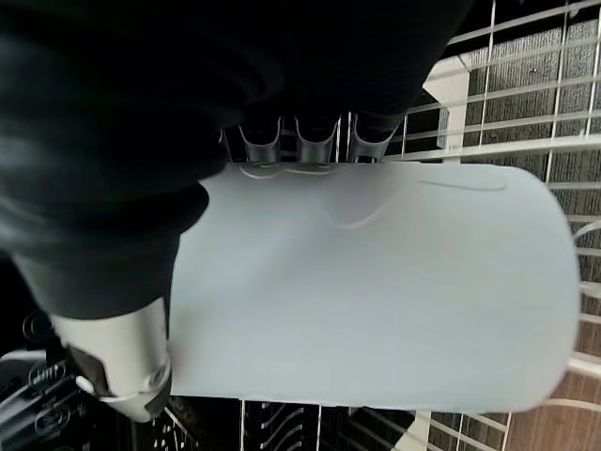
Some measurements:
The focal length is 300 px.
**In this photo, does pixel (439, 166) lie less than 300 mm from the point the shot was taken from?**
Yep

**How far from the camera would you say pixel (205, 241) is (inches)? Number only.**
4

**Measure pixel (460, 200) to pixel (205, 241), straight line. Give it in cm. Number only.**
9

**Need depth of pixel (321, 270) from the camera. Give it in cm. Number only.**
10

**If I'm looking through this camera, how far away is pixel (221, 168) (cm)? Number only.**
7

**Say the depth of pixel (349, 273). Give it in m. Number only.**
0.10

